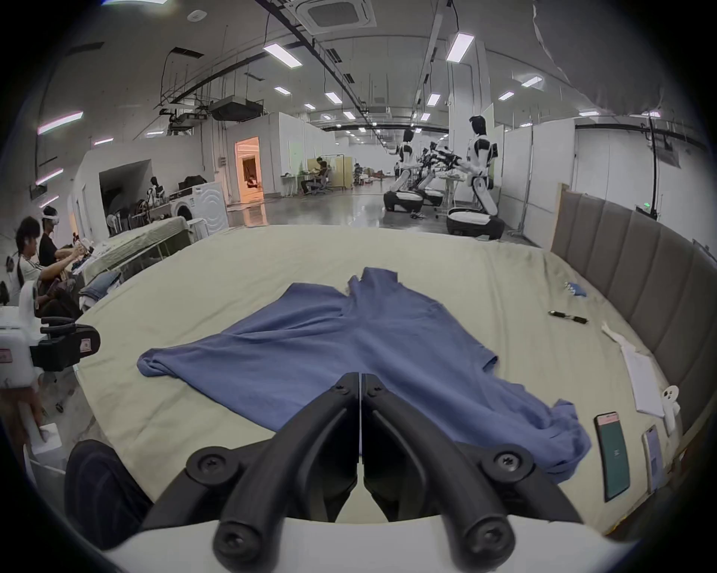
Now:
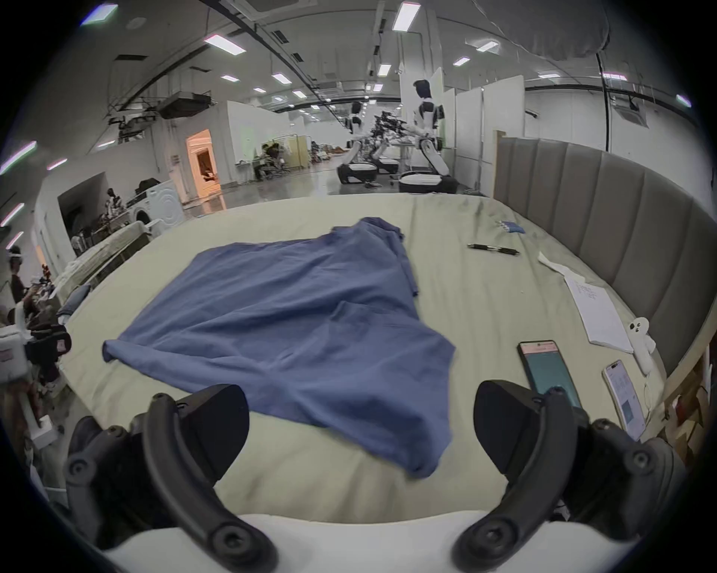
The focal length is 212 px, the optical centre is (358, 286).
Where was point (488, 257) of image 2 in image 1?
[565, 326]
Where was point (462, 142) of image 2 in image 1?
[508, 181]
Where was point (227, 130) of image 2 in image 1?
[276, 141]
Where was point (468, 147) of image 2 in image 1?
[513, 187]
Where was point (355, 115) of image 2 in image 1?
[407, 144]
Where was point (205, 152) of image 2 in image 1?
[252, 159]
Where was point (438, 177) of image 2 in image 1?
[487, 216]
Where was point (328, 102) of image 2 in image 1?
[375, 126]
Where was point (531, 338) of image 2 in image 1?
[603, 411]
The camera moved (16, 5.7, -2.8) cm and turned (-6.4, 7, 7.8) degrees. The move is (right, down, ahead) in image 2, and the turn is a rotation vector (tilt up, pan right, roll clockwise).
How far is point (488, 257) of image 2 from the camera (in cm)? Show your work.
Same point in image 1: (565, 326)
Lens distortion: too large to triangulate
Depth by eye: about 43.6 cm
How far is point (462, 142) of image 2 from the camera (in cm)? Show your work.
Same point in image 1: (508, 181)
Lens distortion: too large to triangulate
Depth by eye: about 290.5 cm
